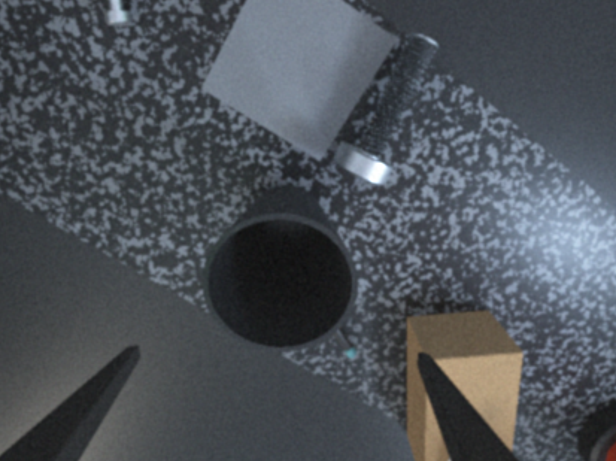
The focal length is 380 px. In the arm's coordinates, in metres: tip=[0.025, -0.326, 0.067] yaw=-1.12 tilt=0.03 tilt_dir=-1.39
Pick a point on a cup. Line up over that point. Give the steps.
Cup: pixel (281, 273)
Going straight down, the gripper lands at: (290, 212)
Offset right in the picture ≈ -0.006 m
Offset up in the picture ≈ -0.035 m
Picture right, in the arm's axes = (cos(yaw), sin(yaw)) = (cos(-1.12), sin(-1.12)) = (0.436, -0.900)
Picture up, in the arm's axes = (-sin(yaw), cos(yaw)) = (0.900, 0.436)
Move = offset right × picture right + offset up × picture up = -0.006 × (0.436, -0.900) + (-0.035) × (0.900, 0.436) = (-0.034, -0.010) m
New position = tip + move = (0.025, -0.326) + (-0.034, -0.010) = (-0.009, -0.336) m
Length of the move = √((-0.034)² + (-0.010)²) = 0.035 m
Lined up to begin with (within 0.02 m)? 0.035 ≥ 0.02, so no
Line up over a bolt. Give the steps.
Bolt: pixel (387, 114)
Going straight down, the gripper lands at: (290, 212)
Offset right in the picture ≈ 0.059 m
Offset up in the picture ≈ 0.072 m
Picture right, in the arm's axes = (cos(yaw), sin(yaw)) = (cos(-1.12), sin(-1.12)) = (0.436, -0.900)
Picture up, in the arm's axes = (-sin(yaw), cos(yaw)) = (0.900, 0.436)
Move = offset right × picture right + offset up × picture up = 0.059 × (0.436, -0.900) + 0.072 × (0.900, 0.436) = (0.091, -0.022) m
New position = tip + move = (0.025, -0.326) + (0.091, -0.022) = (0.116, -0.348) m
Length of the move = √(0.091² + (-0.022)²) = 0.094 m
Lined up to begin with (within 0.02 m)? 0.094 ≥ 0.02, so no
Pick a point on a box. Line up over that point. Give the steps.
Box: pixel (475, 372)
Going straight down, the gripper lands at: (290, 212)
Offset right in the picture ≈ 0.129 m
Offset up in the picture ≈ -0.099 m
Picture right, in the arm's axes = (cos(yaw), sin(yaw)) = (cos(-1.12), sin(-1.12)) = (0.436, -0.900)
Picture up, in the arm's axes = (-sin(yaw), cos(yaw)) = (0.900, 0.436)
Move = offset right × picture right + offset up × picture up = 0.129 × (0.436, -0.900) + (-0.099) × (0.900, 0.436) = (-0.033, -0.159) m
New position = tip + move = (0.025, -0.326) + (-0.033, -0.159) = (-0.008, -0.485) m
Length of the move = √((-0.033)² + (-0.159)²) = 0.162 m
Lined up to begin with (within 0.02 m)? 0.162 ≥ 0.02, so no
